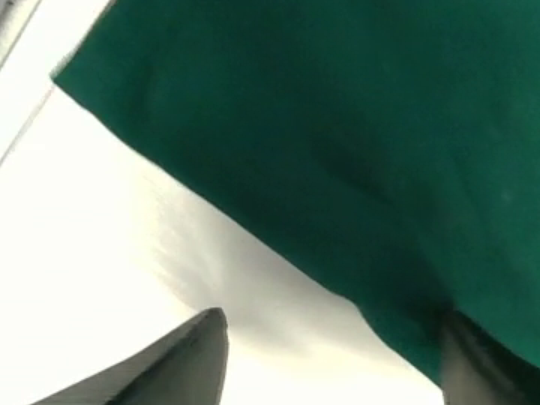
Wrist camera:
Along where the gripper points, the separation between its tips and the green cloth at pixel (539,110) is 2.2 centimetres.
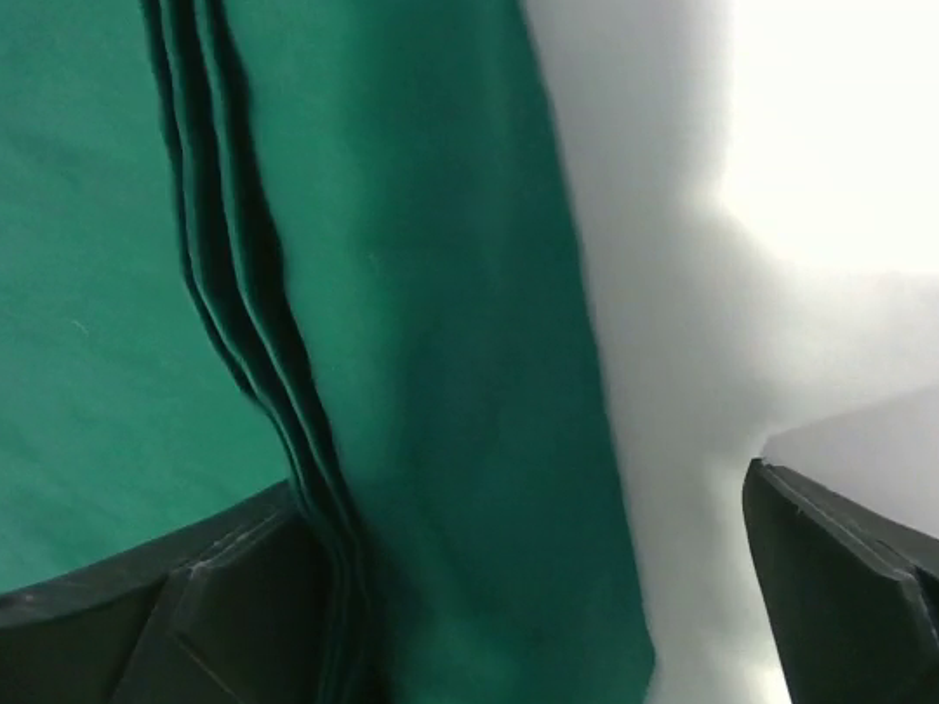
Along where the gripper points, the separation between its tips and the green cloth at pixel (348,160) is 1.1 centimetres.
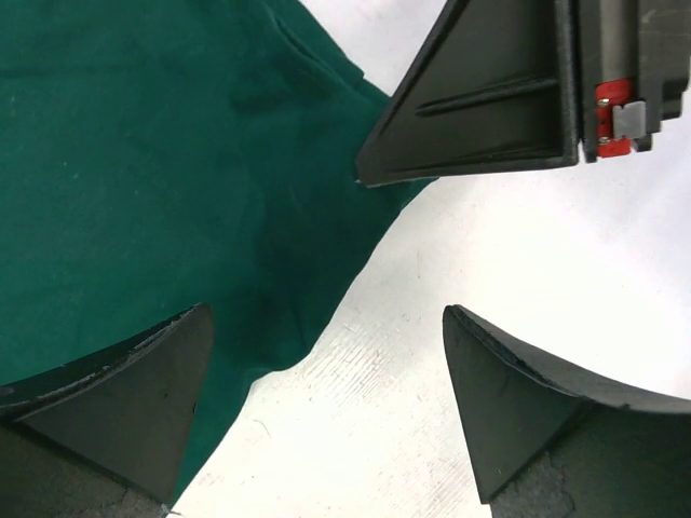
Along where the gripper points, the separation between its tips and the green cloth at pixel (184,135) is 15.2 centimetres.
